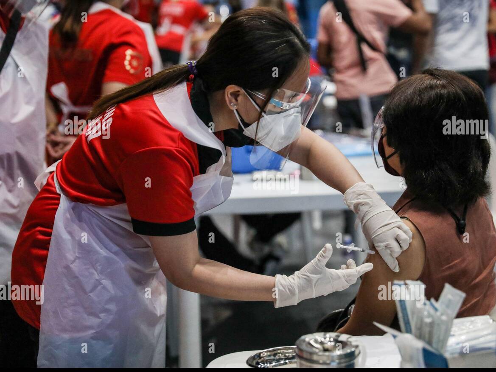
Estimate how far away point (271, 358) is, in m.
1.073
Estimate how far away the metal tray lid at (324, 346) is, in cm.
91.9
